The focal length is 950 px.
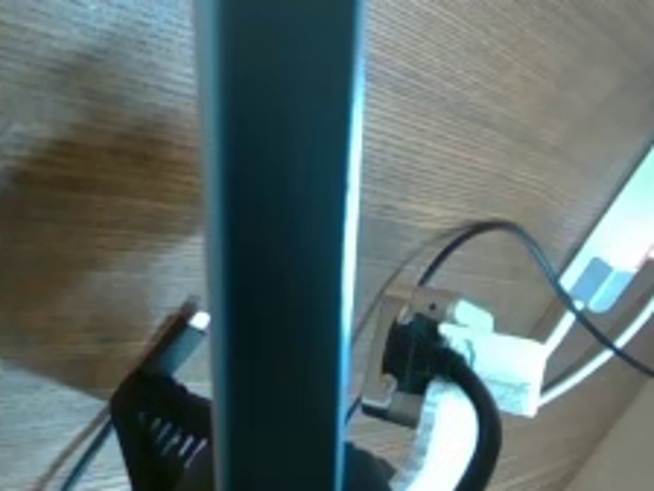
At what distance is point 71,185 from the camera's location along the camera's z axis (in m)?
0.26

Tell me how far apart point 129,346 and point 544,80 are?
0.21 meters

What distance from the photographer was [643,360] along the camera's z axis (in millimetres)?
897

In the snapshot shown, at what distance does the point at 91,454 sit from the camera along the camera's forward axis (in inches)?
13.54

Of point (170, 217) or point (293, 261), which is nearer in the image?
point (293, 261)

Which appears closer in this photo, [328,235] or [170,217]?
[328,235]

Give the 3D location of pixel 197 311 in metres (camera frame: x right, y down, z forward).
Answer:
(-0.047, 0.023, 0.339)

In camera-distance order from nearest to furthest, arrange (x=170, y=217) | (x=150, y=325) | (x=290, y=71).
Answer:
(x=290, y=71) < (x=170, y=217) < (x=150, y=325)

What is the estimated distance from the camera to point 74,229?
0.27 meters

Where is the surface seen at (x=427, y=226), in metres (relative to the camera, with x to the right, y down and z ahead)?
(0.044, -0.009, 0.424)

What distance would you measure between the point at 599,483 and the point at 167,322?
77.7 centimetres

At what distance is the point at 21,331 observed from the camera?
0.922ft

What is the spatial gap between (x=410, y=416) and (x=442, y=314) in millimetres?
30

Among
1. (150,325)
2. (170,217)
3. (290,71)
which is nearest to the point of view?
(290,71)

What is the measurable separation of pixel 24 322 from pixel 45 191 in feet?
0.16

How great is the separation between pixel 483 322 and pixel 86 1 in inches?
5.73

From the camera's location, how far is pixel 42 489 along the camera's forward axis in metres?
0.34

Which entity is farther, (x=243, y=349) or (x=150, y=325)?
(x=150, y=325)

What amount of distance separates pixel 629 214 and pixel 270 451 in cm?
53.8

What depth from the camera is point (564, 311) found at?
0.63 meters

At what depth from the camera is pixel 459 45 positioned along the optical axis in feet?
1.15

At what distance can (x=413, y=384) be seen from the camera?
0.27 m

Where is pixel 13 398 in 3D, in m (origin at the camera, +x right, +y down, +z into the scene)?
(-0.099, 0.048, 0.297)
